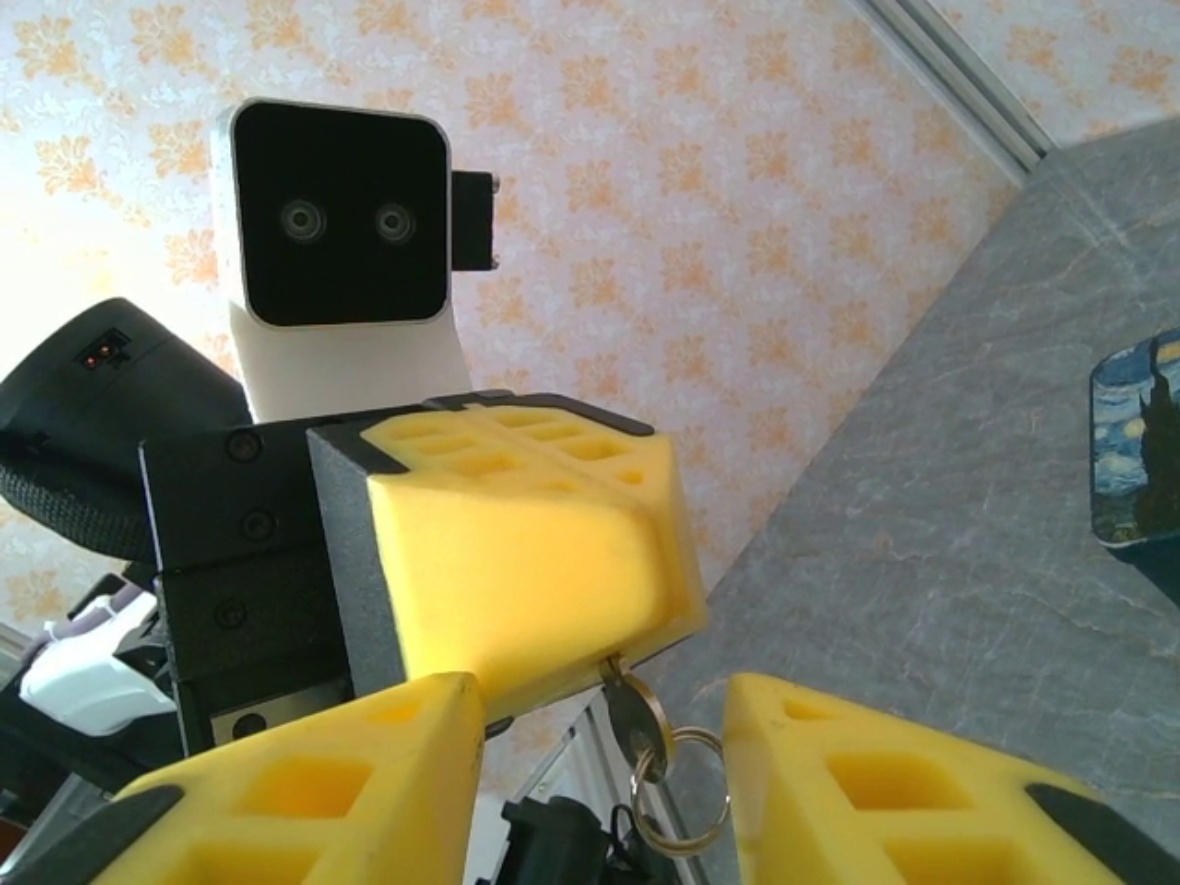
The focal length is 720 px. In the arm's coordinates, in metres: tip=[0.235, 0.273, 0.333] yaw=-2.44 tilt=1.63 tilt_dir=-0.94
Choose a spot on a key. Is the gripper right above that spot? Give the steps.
Key: at (627, 710)
Spot straight below the gripper: (600, 707)
Error right in the image ≈ -0.002 m
Error up in the image ≈ 0.004 m
Image right, in the arm's axes = (cos(yaw), sin(yaw)) = (cos(-2.44), sin(-2.44)) = (-0.764, -0.645)
Image up, in the arm's axes = (-sin(yaw), cos(yaw)) = (0.645, -0.764)
Move = error right × image right + error up × image up = -0.002 × (-0.764, -0.645) + 0.004 × (0.645, -0.764) = (0.004, -0.002) m
New position = tip + move = (0.235, 0.273) + (0.004, -0.002) = (0.239, 0.271) m
Distance to move = √(0.004² + (-0.002)²) = 0.004 m
Lined up (within 0.02 m)? 0.004 < 0.02, so yes
